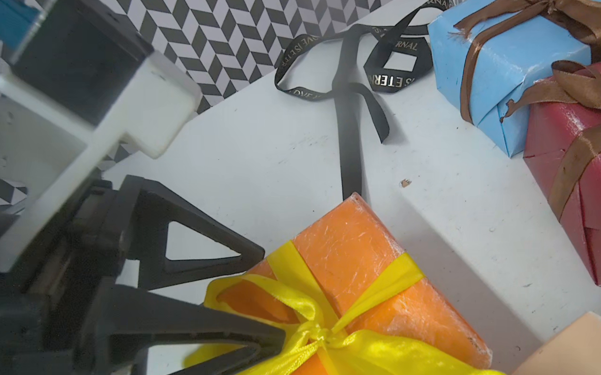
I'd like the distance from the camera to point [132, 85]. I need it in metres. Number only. 0.115
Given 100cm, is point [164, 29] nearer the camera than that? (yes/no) yes
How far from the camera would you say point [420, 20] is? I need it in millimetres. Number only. 504
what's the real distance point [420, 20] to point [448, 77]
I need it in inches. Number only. 8.5
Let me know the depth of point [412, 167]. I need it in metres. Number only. 0.321
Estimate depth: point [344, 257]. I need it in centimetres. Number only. 19.6
